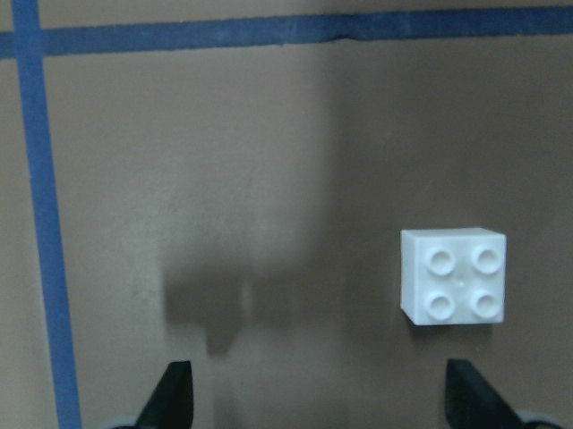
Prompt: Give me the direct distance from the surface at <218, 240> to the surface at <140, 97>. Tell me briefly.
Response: Straight line: 6.4 cm.

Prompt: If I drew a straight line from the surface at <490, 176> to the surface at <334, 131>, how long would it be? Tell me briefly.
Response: Estimated: 6.5 cm.

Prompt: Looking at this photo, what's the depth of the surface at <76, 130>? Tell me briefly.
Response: It's about 16.5 cm away.

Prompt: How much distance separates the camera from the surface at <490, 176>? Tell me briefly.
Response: 16.6 cm, roughly.

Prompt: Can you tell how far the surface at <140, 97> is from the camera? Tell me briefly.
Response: The camera is 16.3 cm from the surface at <140, 97>.

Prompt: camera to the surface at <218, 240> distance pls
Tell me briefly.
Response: I'd say 16.9 cm.

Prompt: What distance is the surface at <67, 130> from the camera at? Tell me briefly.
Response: The depth is 16.5 cm.

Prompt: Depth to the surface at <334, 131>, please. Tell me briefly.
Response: The surface at <334, 131> sits about 16.4 cm away.

